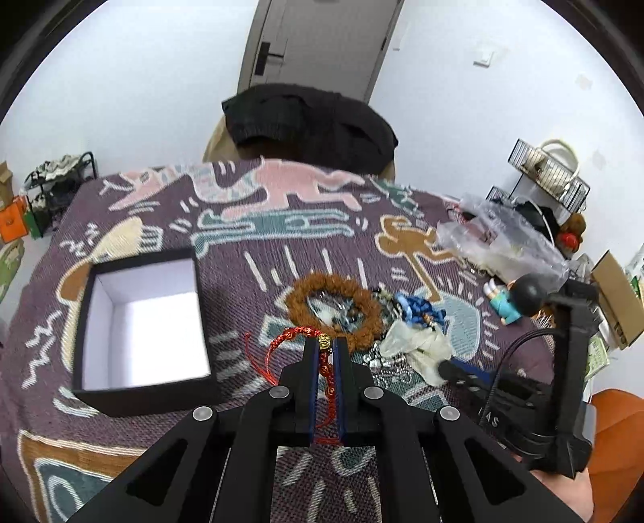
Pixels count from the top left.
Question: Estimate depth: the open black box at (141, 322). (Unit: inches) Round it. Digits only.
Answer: 7

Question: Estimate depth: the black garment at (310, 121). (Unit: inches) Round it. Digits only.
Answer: 21

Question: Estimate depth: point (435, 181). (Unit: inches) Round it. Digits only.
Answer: 41

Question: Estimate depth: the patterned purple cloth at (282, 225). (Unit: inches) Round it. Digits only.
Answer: 13

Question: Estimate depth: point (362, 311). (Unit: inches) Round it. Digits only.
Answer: 9

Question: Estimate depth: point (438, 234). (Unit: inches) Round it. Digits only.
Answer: 15

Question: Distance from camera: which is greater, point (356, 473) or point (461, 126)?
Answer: point (461, 126)

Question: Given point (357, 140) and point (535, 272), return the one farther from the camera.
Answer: point (357, 140)

